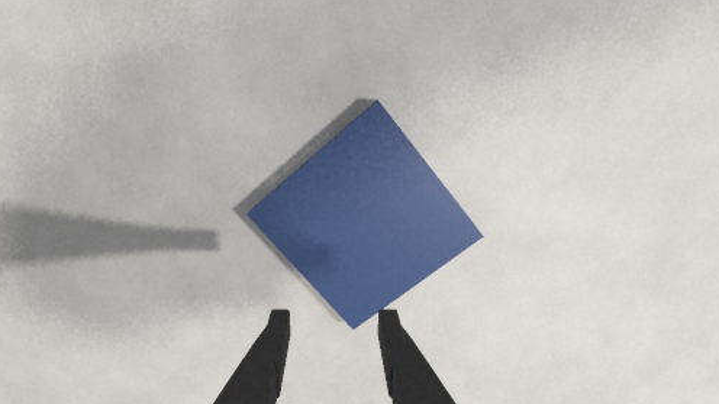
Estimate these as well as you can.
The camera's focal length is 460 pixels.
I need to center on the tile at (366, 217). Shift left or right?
right
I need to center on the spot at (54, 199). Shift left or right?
left
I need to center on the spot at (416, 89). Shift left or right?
right
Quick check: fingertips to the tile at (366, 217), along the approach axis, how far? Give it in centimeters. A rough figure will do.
about 7 cm
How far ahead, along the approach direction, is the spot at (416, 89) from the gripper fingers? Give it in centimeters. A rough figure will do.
about 8 cm
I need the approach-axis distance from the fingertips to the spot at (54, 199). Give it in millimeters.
about 86 mm
